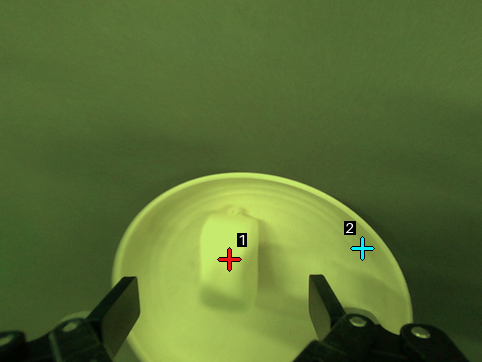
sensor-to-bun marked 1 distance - 187 millimeters
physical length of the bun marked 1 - 65 millimeters
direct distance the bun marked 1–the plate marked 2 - 85 millimeters
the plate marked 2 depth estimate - 185 millimeters
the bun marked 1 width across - 39 millimeters
